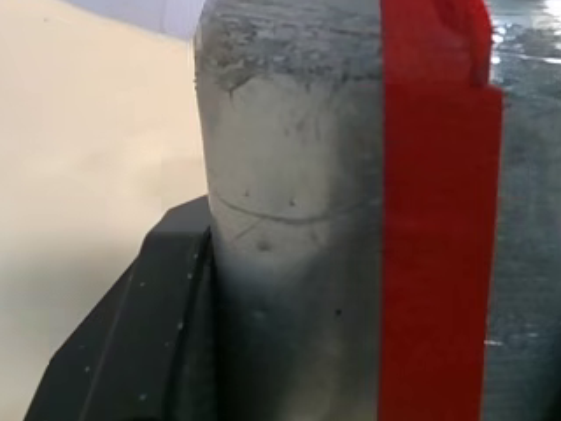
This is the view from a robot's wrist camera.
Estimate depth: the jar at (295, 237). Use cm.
6.5 centimeters

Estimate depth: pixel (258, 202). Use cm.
6.7 centimeters

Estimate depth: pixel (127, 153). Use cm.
49.2 centimeters

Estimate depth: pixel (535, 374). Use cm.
6.6 centimeters

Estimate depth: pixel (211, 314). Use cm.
7.7 centimeters

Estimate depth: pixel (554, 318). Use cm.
6.5 centimeters

